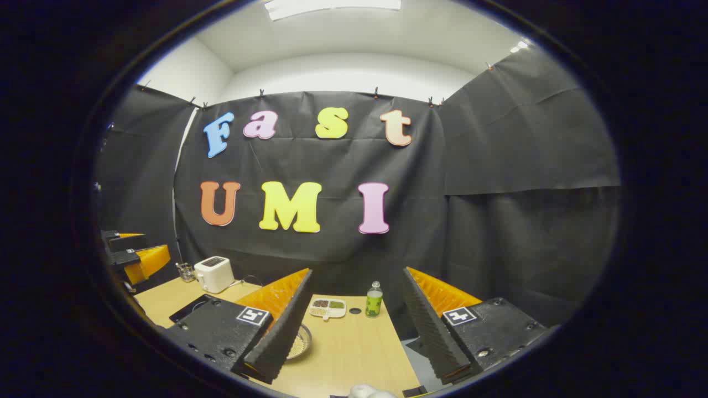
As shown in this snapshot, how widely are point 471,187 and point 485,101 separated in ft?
1.757

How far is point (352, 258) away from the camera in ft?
3.094

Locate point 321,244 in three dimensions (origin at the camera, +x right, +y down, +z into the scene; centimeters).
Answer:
(-18.7, 25.3, 93.6)

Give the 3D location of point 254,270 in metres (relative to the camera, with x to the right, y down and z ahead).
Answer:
(-0.590, 0.446, 0.850)

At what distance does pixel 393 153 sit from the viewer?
3.275 ft

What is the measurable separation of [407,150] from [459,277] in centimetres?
86.4

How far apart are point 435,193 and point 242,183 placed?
112.1cm

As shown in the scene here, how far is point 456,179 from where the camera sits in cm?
87.2

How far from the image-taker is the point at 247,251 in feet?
2.785

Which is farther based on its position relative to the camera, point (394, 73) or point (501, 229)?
point (394, 73)

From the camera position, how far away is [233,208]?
852 mm

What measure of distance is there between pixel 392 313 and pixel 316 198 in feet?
3.113

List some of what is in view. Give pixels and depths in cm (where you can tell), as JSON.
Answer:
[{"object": "bottle", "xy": [374, 300], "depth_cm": 58.3}, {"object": "pot", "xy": [299, 344]}, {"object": "divided snack dish", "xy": [327, 308], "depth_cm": 65.2}]

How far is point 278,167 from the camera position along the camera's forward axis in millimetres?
944

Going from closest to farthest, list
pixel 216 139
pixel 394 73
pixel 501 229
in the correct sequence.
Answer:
pixel 501 229 → pixel 216 139 → pixel 394 73

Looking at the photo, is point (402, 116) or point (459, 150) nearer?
point (459, 150)

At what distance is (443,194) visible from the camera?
3.173 ft

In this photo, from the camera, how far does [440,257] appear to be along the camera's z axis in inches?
36.65
